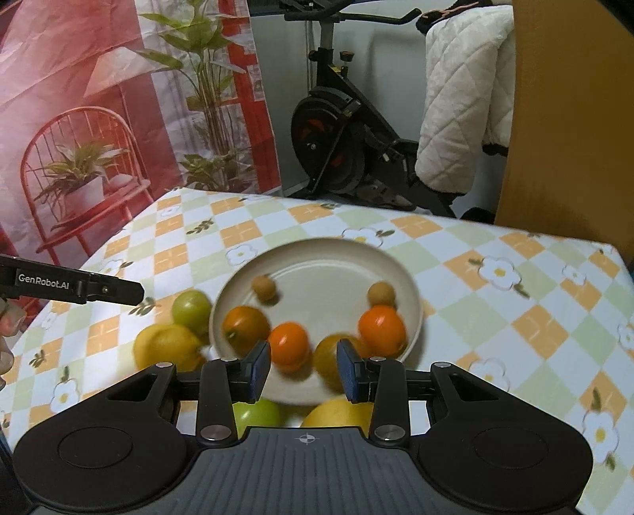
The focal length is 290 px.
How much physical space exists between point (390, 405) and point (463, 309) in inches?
9.62

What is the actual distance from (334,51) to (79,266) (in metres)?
1.29

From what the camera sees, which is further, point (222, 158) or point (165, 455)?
point (222, 158)

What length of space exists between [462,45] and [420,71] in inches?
24.58

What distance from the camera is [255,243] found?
1.321 ft

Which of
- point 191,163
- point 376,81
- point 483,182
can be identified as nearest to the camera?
point 191,163

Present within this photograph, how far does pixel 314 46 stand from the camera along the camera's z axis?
1220 mm

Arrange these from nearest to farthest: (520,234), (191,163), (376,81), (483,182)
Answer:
(520,234)
(191,163)
(483,182)
(376,81)

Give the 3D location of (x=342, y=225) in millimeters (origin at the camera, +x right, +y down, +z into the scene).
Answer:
(53, -72, 405)

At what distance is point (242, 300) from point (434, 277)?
21.2 cm

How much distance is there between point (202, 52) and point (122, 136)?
0.38 meters

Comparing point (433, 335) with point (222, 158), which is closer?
point (433, 335)

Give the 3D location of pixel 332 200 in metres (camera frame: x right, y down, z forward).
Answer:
(0.137, -0.381, 1.432)

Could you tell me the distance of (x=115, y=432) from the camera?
0.05m

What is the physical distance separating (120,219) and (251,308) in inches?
34.04

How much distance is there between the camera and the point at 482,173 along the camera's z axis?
100.4 cm

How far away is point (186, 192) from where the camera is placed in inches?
23.32

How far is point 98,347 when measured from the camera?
29.7 cm

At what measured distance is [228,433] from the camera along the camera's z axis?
0.190ft

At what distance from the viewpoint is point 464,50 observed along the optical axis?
42.5cm

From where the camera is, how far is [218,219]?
470 millimetres

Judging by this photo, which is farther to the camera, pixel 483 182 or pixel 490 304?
pixel 483 182

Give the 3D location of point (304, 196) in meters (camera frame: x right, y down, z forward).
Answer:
(0.000, -0.403, 1.449)
